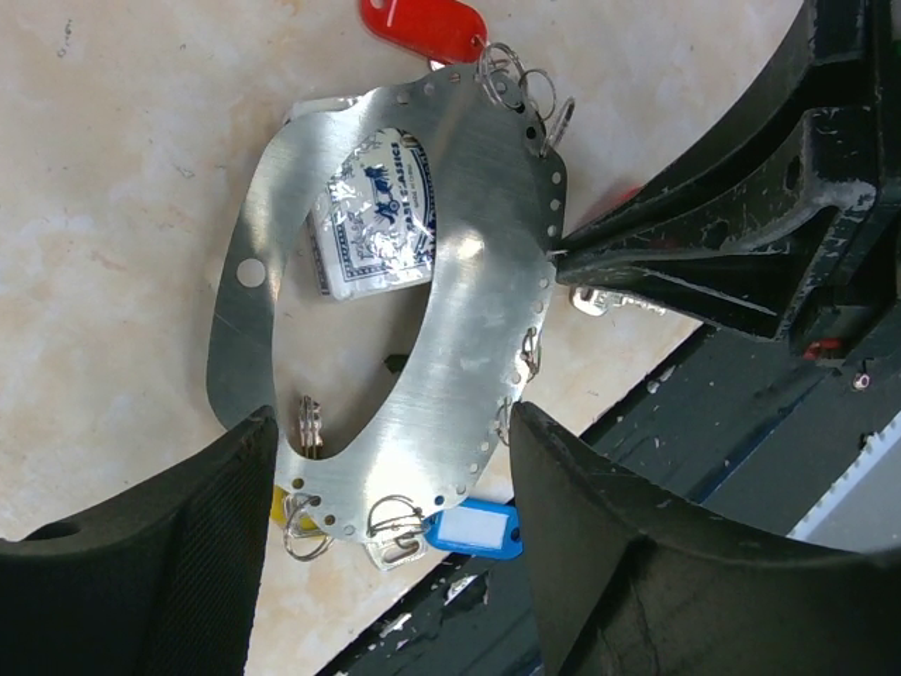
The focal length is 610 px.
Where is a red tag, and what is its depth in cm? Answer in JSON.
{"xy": [434, 27], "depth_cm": 21.9}
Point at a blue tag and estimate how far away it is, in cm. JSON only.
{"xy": [472, 528], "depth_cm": 24.6}
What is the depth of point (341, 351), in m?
0.225
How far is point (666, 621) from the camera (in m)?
0.062
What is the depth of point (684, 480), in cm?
28.2
